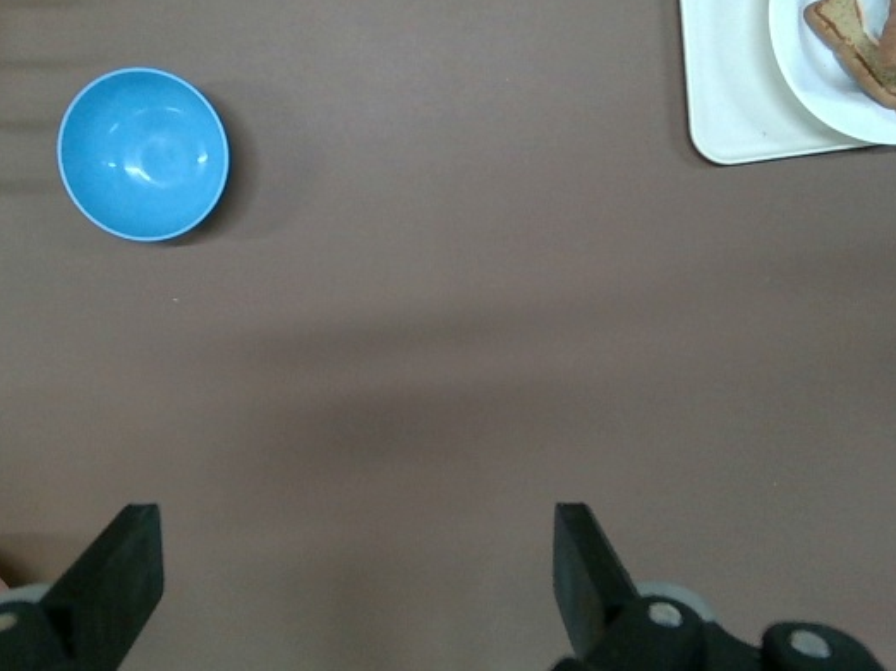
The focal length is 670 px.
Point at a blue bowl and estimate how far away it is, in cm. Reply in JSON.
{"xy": [143, 146], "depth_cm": 56.1}
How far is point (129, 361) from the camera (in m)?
0.596
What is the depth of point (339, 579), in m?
0.623
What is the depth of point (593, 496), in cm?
61.2
